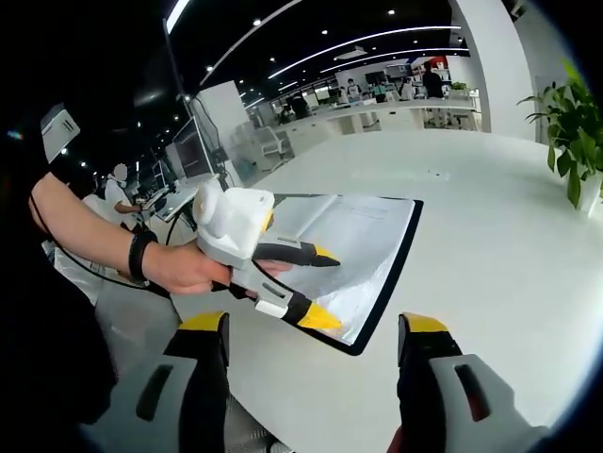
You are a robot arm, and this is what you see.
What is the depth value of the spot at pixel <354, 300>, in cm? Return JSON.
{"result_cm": 22.9}
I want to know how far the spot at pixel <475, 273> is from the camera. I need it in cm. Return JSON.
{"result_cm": 19.4}
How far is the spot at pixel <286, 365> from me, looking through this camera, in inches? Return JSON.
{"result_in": 7.7}
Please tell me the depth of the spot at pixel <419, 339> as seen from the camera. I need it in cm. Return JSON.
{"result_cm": 6.3}
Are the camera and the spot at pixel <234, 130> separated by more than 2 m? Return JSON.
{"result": true}
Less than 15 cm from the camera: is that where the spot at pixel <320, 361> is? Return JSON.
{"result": false}
